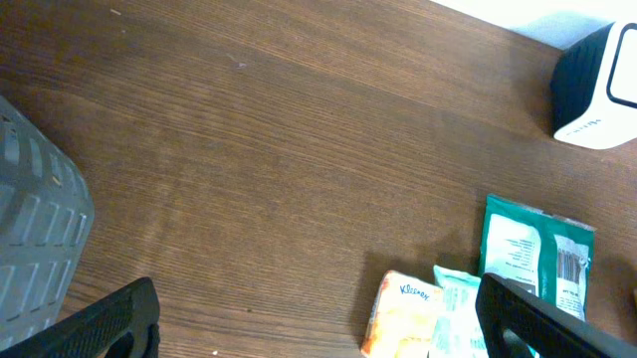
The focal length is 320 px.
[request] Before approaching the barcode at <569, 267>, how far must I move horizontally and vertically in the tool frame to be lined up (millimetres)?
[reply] The gripper should go 269mm to the right and 163mm down.
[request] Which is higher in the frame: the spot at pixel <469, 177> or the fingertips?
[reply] In the frame, the spot at pixel <469, 177> appears higher than the fingertips.
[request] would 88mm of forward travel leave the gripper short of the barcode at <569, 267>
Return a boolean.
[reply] true
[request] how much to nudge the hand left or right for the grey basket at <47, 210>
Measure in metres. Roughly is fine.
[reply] Looks like 0.16m to the left.
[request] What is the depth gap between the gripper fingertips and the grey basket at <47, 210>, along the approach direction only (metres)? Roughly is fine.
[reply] It's 0.09m.
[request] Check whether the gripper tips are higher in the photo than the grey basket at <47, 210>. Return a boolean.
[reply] False.
